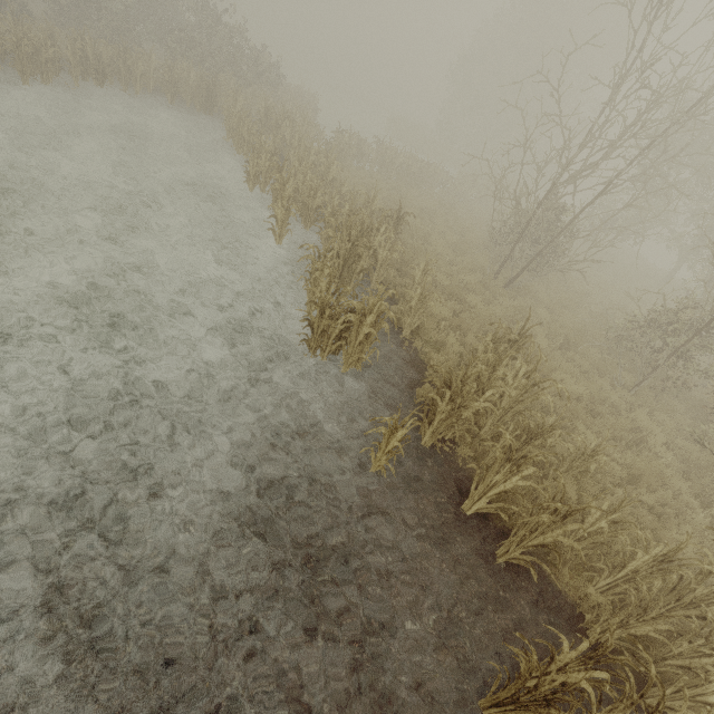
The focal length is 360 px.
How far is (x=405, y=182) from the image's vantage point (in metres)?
19.8

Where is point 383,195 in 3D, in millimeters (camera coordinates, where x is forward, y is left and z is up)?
(16922, -1243, 7641)

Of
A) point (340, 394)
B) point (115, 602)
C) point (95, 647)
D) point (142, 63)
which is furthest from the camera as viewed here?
point (142, 63)

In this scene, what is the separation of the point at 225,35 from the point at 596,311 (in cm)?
2594

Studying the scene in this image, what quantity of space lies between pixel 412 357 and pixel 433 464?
112 inches

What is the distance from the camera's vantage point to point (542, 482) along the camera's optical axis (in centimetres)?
651

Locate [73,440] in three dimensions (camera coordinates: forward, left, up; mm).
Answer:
(4527, 3601, -1054)

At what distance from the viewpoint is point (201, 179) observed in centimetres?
1240

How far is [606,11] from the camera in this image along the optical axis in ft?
105

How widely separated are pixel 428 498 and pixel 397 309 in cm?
474

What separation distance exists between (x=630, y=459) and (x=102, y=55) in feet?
83.1

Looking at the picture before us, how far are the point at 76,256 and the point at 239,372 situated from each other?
4446 mm

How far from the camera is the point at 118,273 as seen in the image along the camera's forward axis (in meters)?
7.29

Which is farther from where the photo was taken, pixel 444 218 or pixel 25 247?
pixel 444 218

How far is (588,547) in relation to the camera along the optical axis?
550cm

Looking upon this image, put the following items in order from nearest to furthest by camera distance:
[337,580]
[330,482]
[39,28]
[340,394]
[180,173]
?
[337,580] → [330,482] → [340,394] → [180,173] → [39,28]

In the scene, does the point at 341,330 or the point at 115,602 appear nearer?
the point at 115,602

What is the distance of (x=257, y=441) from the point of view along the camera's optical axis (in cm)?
532

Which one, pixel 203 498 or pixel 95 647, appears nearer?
pixel 95 647

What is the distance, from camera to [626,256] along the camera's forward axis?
25.8 m

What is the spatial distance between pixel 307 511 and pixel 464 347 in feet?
20.0

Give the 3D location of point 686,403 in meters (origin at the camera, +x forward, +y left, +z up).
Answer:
(10.23, -9.44, -1.33)
